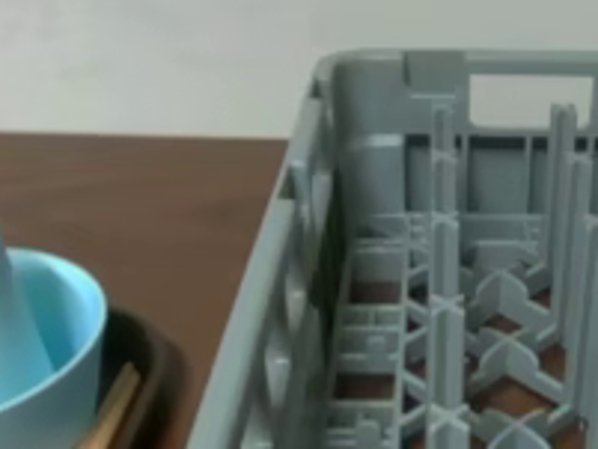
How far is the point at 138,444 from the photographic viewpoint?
0.372 m

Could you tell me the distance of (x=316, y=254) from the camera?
0.352 meters

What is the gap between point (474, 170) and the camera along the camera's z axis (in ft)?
1.479

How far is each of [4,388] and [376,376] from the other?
13.6 cm

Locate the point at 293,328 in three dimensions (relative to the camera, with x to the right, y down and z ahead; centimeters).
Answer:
(0.0, 3.2, 29.9)

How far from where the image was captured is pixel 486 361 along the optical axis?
37.2cm

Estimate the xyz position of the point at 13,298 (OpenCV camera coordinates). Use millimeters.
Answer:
(-95, 26, 350)

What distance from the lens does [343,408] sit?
36.0 centimetres

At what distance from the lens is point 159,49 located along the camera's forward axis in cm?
60.5

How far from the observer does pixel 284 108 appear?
60.8cm

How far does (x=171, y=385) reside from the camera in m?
0.405

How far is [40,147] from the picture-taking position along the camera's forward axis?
0.628 m

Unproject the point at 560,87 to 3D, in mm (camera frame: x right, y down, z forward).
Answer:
(134, -70, 480)
